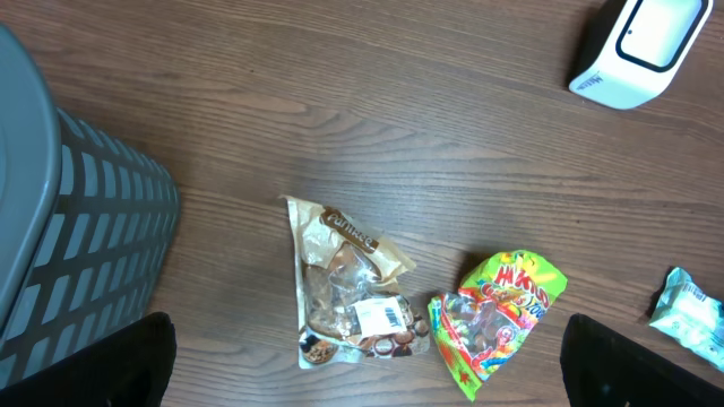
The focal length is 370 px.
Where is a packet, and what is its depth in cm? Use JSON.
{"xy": [483, 318], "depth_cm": 40.1}
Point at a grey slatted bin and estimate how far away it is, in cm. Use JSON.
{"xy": [88, 196], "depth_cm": 21.0}
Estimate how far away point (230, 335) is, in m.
0.415
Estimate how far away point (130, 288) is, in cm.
32.2
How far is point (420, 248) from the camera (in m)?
0.437
